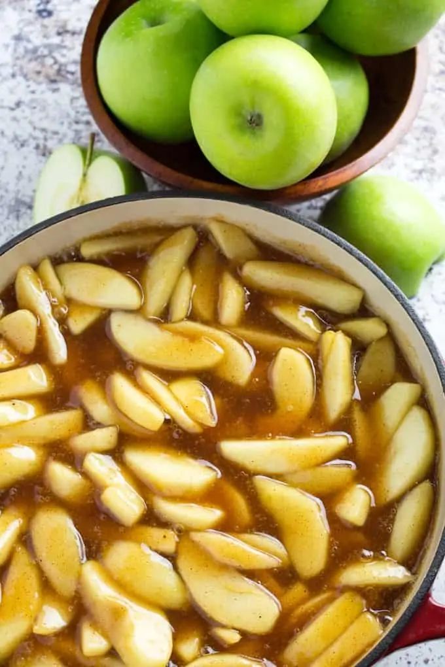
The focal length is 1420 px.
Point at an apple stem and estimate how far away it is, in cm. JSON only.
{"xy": [89, 153], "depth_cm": 81.6}
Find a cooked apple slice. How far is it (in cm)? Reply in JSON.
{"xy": [282, 452], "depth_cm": 73.5}
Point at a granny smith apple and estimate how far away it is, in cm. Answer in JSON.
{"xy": [264, 110], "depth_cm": 72.4}
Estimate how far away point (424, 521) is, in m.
0.73
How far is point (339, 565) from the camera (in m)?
0.73
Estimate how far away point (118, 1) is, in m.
0.81
